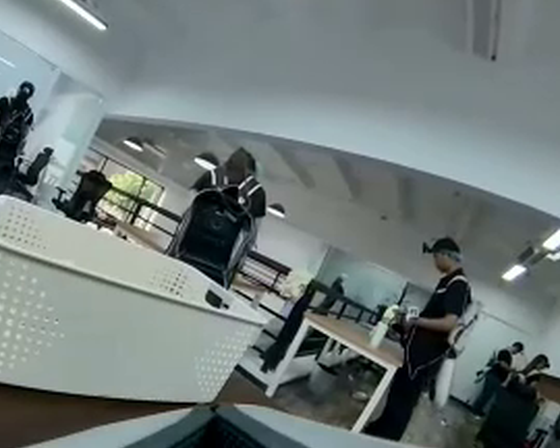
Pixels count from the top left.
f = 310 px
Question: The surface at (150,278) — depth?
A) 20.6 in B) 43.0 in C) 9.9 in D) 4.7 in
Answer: A

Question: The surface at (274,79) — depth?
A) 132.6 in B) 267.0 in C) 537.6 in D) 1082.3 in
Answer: A

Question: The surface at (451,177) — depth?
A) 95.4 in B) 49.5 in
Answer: A

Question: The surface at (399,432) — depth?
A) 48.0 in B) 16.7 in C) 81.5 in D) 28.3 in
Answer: C

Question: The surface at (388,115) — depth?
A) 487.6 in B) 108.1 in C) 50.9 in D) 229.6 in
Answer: B

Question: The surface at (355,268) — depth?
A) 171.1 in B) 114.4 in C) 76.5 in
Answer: A

